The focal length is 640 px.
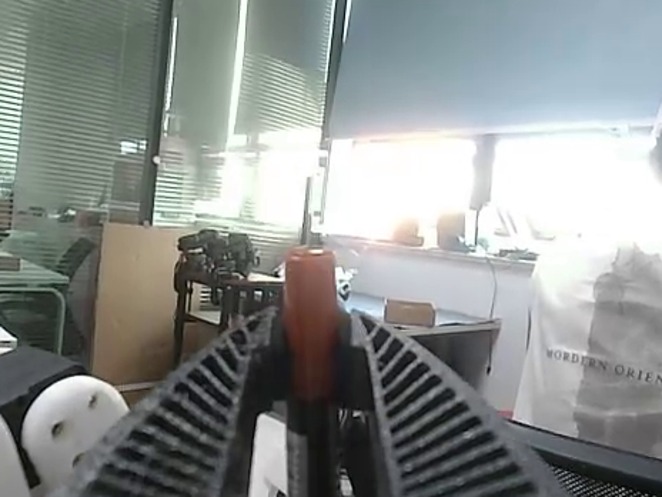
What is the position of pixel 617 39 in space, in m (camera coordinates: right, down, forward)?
(1.153, -0.845, 2.510)

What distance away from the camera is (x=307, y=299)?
133mm

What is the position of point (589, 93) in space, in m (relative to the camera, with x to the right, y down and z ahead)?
(1.068, -0.641, 2.577)

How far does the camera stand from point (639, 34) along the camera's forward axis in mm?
2435

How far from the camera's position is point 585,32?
2.62 metres

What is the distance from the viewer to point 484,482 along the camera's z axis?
0.287ft

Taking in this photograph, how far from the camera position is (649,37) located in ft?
7.88

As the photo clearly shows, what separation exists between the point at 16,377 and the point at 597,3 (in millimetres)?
2875

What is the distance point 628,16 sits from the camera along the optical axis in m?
2.48

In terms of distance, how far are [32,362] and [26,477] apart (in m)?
0.04

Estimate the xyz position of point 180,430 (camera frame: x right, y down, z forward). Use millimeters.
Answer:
(-23, 28, 101)

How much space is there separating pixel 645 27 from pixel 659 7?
0.278 ft

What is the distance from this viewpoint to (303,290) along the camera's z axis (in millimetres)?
133

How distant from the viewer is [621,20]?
2499 mm

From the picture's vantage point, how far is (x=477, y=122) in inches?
118.59
